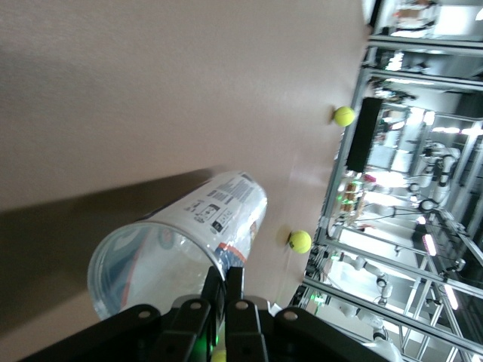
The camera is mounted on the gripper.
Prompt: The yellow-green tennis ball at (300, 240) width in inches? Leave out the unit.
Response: 2.6

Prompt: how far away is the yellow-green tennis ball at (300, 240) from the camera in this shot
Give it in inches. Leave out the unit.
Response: 34.2

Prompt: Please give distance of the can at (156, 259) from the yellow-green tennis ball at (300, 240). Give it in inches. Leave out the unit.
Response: 26.8

